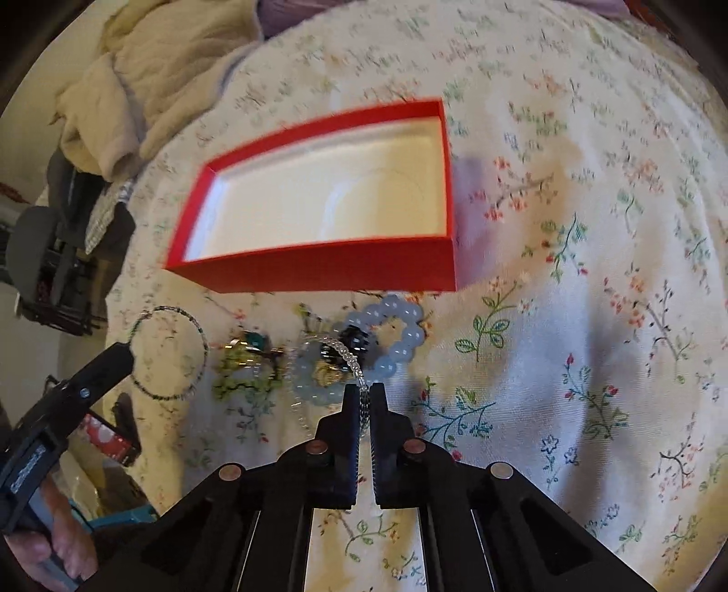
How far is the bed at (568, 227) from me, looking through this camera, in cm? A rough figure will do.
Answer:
Looks like 12 centimetres.
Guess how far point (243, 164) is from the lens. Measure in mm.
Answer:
Close to 169 millimetres.
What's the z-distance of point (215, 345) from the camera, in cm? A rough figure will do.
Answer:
It's roughly 19 centimetres from the lens.
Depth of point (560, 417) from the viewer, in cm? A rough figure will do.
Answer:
Depth: 11 centimetres.
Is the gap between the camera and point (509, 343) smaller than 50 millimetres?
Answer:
No
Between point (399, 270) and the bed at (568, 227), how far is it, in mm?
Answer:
102 millimetres or so.
